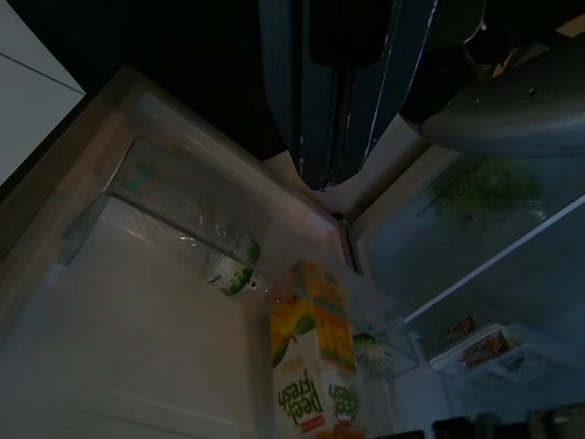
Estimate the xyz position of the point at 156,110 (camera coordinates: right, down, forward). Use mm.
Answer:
(-196, -161, 502)

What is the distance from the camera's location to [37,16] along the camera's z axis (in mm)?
473

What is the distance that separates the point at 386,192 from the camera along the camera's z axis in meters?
0.753

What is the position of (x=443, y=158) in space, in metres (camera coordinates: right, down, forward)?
(0.279, -0.123, 0.672)

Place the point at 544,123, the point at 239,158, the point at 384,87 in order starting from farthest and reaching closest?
the point at 239,158, the point at 544,123, the point at 384,87

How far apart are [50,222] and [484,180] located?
2.019ft

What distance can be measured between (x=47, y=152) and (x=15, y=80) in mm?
321

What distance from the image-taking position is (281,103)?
0.078 meters

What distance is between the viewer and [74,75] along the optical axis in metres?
0.531

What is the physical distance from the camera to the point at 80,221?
0.277 m

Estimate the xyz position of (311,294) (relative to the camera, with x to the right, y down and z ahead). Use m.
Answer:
(0.017, 0.076, 0.384)

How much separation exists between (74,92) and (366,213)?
1.907 ft

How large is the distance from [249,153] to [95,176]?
0.323m

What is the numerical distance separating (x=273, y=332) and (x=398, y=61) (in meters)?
0.373

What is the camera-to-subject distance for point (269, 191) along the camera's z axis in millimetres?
657

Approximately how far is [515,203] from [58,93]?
736mm

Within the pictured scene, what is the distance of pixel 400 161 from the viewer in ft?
2.390

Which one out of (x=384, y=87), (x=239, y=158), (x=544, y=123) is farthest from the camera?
(x=239, y=158)

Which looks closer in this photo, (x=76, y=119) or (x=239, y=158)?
(x=76, y=119)

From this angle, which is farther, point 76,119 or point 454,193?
point 454,193

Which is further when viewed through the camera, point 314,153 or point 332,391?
point 332,391

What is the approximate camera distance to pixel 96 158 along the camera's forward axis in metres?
0.373

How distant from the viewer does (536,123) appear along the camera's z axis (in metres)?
0.308
